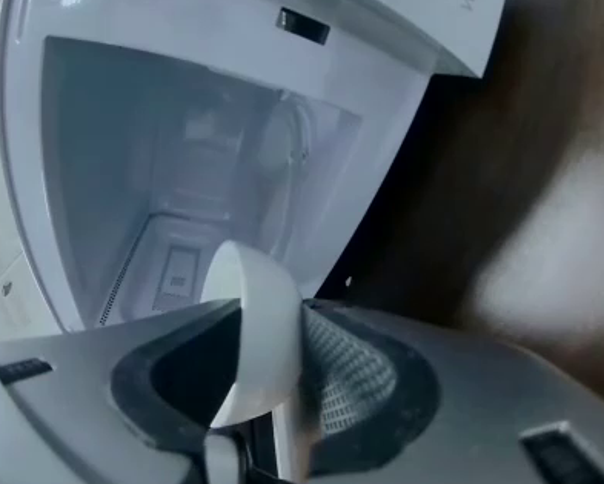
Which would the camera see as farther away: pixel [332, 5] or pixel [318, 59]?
Pixel [318, 59] is the more distant one.
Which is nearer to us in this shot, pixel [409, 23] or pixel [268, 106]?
Closer: pixel [409, 23]
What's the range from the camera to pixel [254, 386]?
Estimated at 10.4 cm.
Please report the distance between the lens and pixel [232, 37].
Depth: 7.1 cm.
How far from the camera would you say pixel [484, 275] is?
Somewhere near 9.7 cm.
